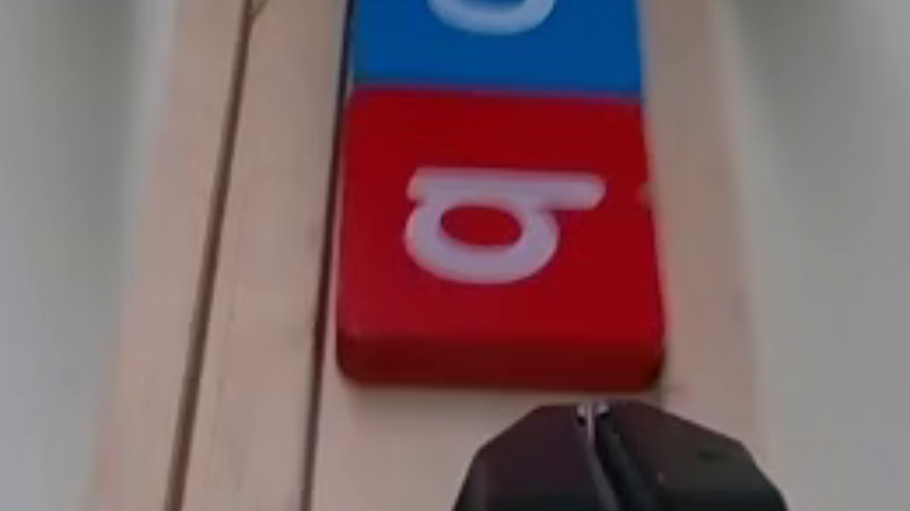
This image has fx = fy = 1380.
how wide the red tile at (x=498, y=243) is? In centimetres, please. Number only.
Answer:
3.0
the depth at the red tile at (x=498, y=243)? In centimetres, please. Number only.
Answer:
13.2
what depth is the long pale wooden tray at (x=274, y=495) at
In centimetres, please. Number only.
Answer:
12.8
